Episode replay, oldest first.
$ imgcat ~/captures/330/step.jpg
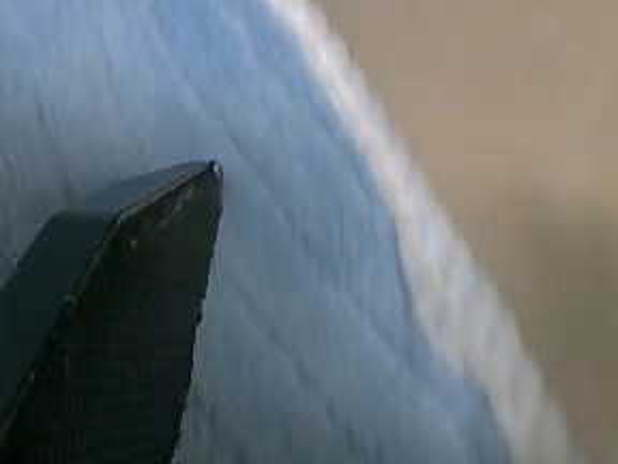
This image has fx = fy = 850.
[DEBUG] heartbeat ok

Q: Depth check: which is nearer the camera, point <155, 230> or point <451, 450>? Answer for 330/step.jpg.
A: point <155, 230>
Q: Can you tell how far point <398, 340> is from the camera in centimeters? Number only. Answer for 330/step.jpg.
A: 12.5
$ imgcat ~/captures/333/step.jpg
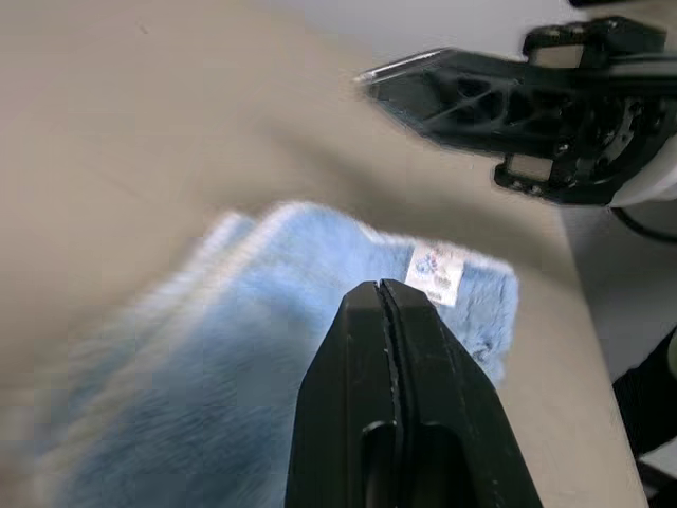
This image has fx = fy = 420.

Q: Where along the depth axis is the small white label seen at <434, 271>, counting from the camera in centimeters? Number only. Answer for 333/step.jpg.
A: 20.7
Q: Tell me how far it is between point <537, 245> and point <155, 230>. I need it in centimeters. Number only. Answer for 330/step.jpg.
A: 7.2
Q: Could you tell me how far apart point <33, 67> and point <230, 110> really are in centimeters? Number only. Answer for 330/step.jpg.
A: 3.1
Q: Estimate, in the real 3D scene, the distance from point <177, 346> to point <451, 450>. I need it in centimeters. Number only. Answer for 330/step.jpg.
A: 4.5
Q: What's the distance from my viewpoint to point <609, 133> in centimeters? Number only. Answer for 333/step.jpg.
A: 14.5
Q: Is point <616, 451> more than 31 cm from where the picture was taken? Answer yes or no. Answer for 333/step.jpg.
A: No
